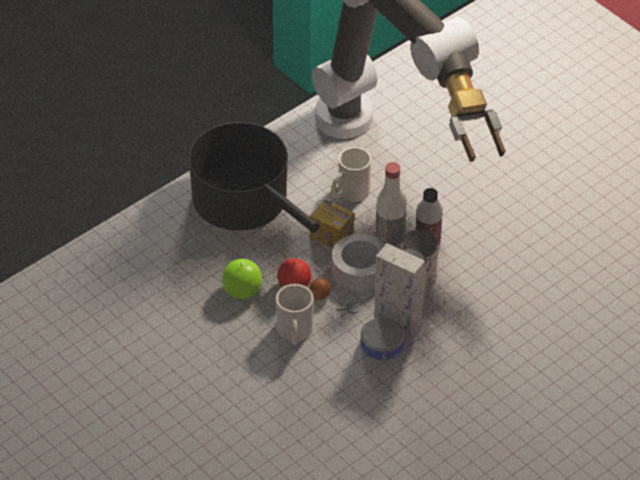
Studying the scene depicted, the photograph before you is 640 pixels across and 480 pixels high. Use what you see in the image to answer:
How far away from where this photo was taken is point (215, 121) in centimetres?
614.6

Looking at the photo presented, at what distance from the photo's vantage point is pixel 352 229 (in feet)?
15.025

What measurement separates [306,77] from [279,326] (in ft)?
6.192

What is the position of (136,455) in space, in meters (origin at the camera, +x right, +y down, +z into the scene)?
(-0.340, 0.399, 4.216)

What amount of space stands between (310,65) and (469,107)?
178.6cm

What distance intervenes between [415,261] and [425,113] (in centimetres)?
62.2

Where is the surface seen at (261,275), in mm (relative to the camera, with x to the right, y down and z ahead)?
(-115, 70, 4464)

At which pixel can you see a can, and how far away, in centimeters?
[382,338], 436.6 centimeters

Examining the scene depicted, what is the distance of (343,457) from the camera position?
421.5 cm

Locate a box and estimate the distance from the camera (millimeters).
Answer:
(399,288), 4334 millimeters

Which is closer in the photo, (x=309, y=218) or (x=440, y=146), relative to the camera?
(x=309, y=218)

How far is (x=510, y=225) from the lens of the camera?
461.7cm

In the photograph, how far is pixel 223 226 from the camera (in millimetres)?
4602

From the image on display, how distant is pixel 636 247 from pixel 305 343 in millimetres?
711

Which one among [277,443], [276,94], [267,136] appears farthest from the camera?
[276,94]

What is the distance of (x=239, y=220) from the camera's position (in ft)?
15.029

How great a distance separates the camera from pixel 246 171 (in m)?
4.712

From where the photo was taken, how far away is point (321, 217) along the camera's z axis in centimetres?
454.4

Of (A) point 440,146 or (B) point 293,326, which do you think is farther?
(A) point 440,146
